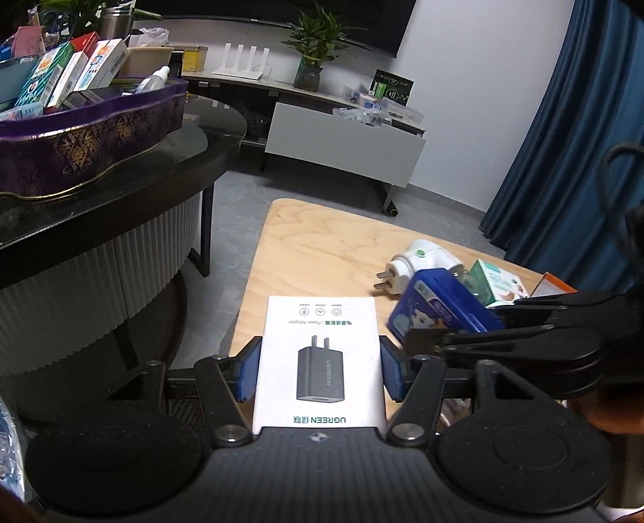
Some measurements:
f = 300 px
Question: Who's closer to the camera, the surface at (76, 169) or the white power adapter box at (319, 357)?
Answer: white power adapter box at (319, 357)

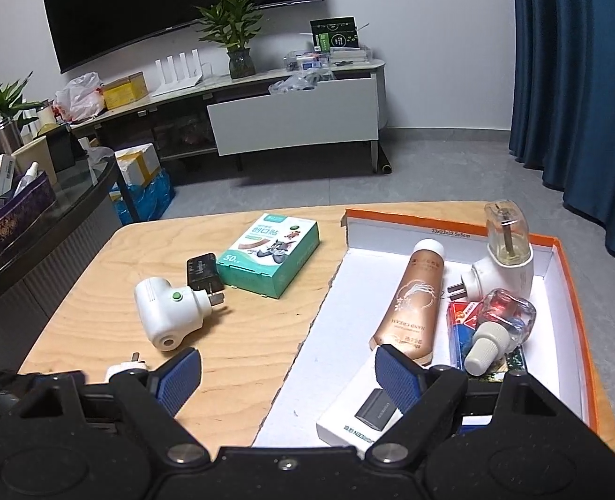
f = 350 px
Question: Who's closer to the camera, the orange-rimmed box at (567, 314) or the surface at (550, 113)?
Answer: orange-rimmed box at (567, 314)

